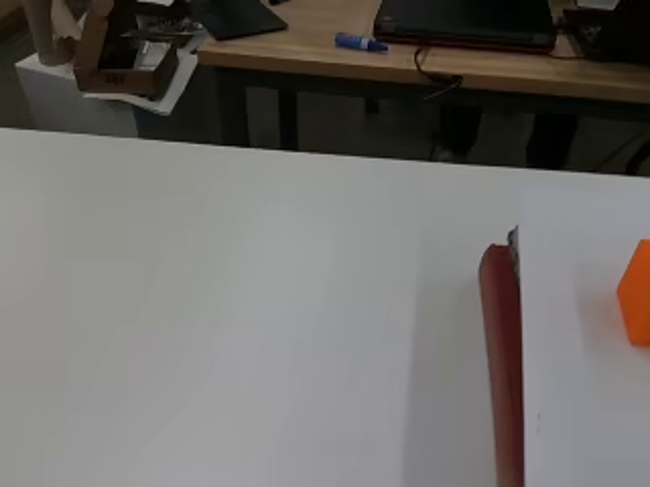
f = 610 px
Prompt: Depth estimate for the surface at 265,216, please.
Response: 0.67m

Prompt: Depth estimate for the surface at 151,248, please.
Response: 0.63m

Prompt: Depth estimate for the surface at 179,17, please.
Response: 1.68m

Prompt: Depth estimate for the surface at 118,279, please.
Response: 0.60m

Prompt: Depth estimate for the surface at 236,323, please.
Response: 0.56m

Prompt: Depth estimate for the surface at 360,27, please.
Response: 1.32m

